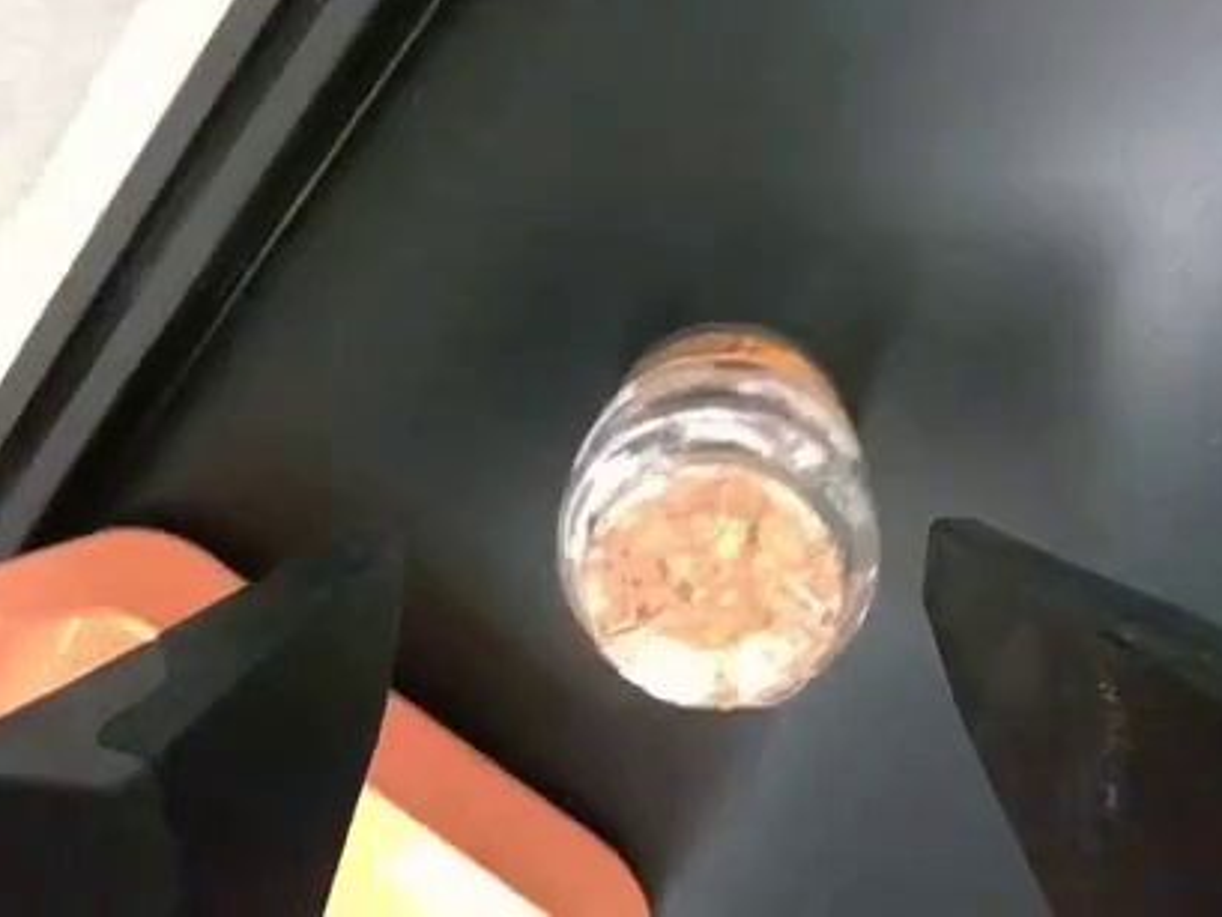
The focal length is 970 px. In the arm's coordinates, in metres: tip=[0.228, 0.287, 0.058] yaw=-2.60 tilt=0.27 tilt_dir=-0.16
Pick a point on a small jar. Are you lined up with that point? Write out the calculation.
Small jar: at (721, 515)
Going straight down, the gripper lands at: (669, 558)
Gap right in the picture ≈ 0.006 m
Gap up in the picture ≈ 0.006 m
Picture right, in the arm's axes = (cos(yaw), sin(yaw)) = (cos(-2.60), sin(-2.60)) = (-0.857, -0.516)
Picture up, in the arm's axes = (-sin(yaw), cos(yaw)) = (0.516, -0.857)
Move = gap right * picture right + gap up * picture up = 0.006 * (-0.857, -0.516) + 0.006 * (0.516, -0.857) = (-0.002, -0.008) m
Target = tip + move = (0.228, 0.287) + (-0.002, -0.008) = (0.226, 0.279) m
Length of the move = sqrt((-0.002)^2 + (-0.008)^2) = 0.008 m
Lined up (within 0.02 m)? 0.008 < 0.02, so yes
